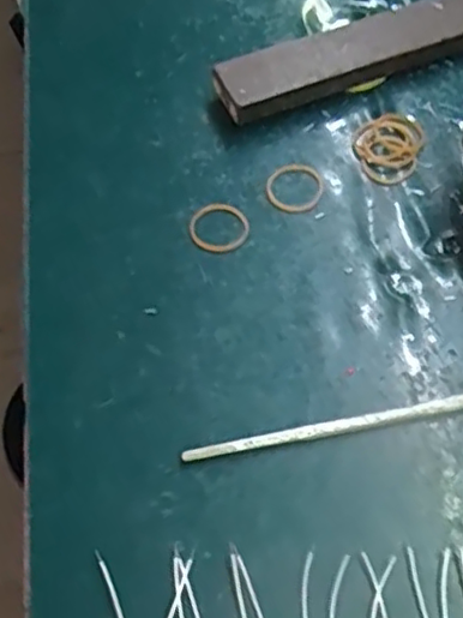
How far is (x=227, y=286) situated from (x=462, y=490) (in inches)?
5.56

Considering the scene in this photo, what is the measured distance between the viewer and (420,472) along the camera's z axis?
32.4 centimetres

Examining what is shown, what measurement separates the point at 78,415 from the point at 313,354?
11.0cm

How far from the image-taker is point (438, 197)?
15.28 inches

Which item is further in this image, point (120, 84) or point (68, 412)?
point (120, 84)

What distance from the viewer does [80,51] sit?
448mm

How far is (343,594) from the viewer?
0.976 feet

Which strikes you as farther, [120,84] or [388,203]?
[120,84]

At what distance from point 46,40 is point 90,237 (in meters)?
0.150

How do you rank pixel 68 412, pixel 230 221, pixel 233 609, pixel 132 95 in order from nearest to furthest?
pixel 233 609
pixel 68 412
pixel 230 221
pixel 132 95

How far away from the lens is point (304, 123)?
16.20 inches

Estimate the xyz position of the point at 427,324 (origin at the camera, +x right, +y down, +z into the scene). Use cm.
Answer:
(9.2, 0.7, 35.6)

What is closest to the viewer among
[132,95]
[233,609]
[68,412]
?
[233,609]

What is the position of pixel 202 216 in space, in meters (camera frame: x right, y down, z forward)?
(-0.015, -0.048, 0.387)

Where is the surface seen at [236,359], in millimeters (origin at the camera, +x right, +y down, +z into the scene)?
(2, 23, 349)

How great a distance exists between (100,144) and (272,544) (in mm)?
234

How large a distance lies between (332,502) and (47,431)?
5.03 inches

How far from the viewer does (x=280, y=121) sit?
40.8 cm

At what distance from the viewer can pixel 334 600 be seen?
297 millimetres

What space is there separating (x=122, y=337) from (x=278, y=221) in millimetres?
101

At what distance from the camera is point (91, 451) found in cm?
32.9

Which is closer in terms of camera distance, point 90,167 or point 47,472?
point 47,472

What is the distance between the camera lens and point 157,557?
1.011 ft
